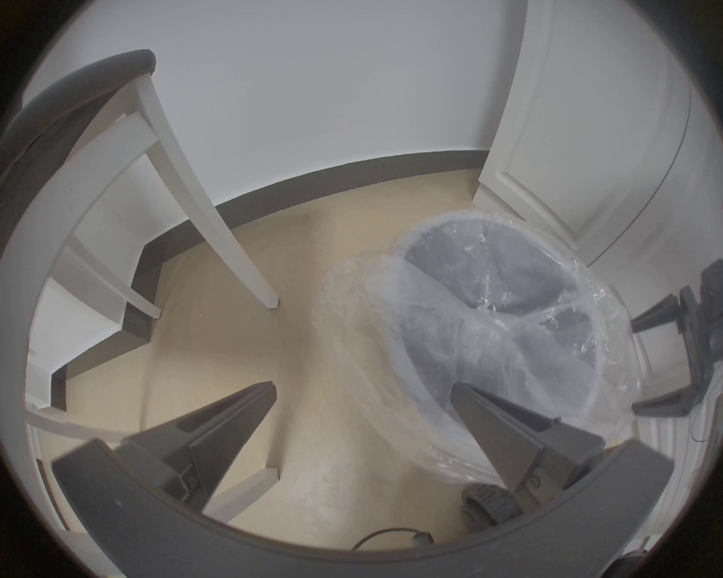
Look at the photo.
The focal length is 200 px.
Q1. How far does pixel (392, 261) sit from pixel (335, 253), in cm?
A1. 34.7

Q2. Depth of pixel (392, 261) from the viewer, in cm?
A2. 14.4

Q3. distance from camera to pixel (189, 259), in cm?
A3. 47.7

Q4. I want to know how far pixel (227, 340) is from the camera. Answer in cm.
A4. 36.0

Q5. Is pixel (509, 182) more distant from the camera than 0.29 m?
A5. yes

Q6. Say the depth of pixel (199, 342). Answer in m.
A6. 0.354

